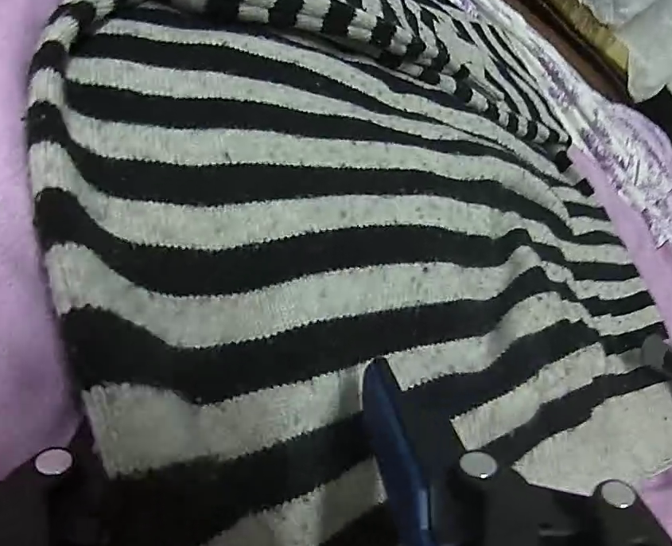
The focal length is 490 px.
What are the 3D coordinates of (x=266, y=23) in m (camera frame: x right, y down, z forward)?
(-0.028, -0.109, 0.193)

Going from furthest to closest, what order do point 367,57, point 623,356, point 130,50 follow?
point 623,356
point 367,57
point 130,50

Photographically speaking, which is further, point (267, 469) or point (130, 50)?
point (130, 50)

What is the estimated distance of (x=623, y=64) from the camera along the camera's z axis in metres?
0.810

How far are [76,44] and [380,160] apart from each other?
0.118 metres

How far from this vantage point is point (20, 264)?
0.084 m

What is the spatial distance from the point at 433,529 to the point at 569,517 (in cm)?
2.7

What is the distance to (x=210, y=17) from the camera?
0.571 ft

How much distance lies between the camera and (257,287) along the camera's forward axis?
128 millimetres

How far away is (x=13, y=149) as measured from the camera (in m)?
0.093

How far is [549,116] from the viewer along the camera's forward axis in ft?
1.274

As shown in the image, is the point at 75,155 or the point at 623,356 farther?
the point at 623,356

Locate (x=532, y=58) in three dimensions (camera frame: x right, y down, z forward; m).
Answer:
(0.240, -0.246, 0.507)

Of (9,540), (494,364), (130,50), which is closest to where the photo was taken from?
(9,540)

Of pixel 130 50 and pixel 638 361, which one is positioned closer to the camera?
pixel 130 50

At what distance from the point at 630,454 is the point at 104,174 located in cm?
26.6

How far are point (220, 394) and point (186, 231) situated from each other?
4.3 centimetres

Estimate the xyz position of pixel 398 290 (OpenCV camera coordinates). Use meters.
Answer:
(0.020, 0.006, 0.156)

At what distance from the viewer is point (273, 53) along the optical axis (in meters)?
0.185

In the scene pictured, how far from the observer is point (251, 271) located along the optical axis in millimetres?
129

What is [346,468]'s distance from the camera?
119 millimetres

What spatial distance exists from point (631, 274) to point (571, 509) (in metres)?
0.325
